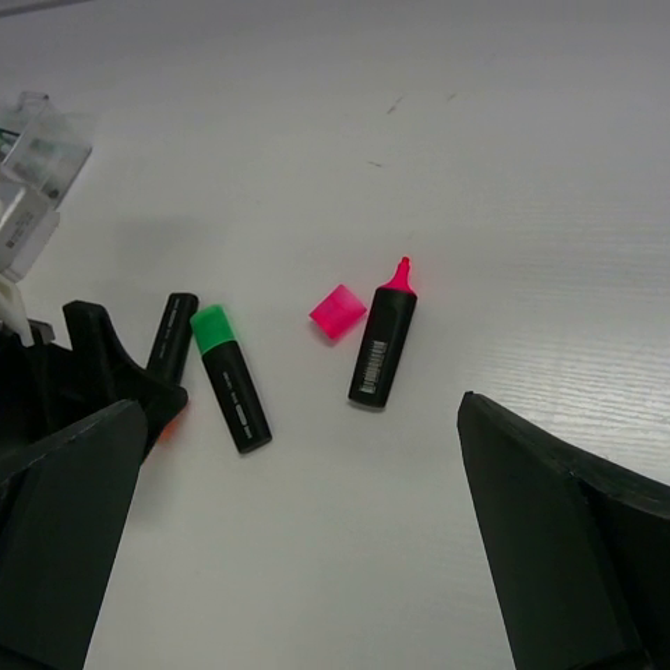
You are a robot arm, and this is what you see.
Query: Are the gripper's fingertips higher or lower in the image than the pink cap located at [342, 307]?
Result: Lower.
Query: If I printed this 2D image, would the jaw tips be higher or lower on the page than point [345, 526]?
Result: Higher.
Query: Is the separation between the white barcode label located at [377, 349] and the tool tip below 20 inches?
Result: Yes.
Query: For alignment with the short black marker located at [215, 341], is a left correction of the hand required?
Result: Yes.
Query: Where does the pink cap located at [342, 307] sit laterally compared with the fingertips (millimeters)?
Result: 21 millimeters to the right.
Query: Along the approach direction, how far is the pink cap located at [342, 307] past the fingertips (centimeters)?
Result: 16.3 centimeters.
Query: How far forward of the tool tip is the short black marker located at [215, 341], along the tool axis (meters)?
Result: 0.157 meters.
